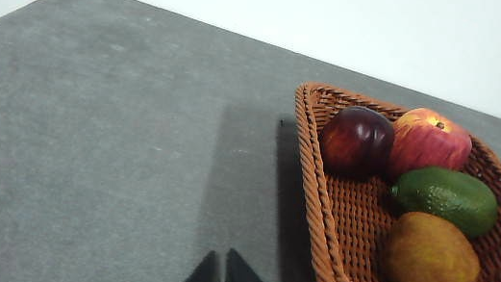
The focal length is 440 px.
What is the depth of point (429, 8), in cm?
68.4
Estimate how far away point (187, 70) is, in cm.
53.7
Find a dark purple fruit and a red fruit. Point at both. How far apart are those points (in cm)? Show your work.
Dark purple fruit: pixel (356, 141), depth: about 36.7 cm
Red fruit: pixel (429, 141), depth: about 37.3 cm
Gap across the image: about 6.4 cm
Depth gap = 37.3 - 36.7 = 0.6 cm
Total distance = sqrt(gap across the image^2 + depth gap^2) = sqrt(6.4^2 + 0.6^2) = 6.4 cm
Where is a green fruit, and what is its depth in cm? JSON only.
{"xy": [446, 199], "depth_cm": 33.5}
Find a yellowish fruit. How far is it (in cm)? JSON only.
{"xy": [431, 260], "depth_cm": 26.5}
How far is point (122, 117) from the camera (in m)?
0.400
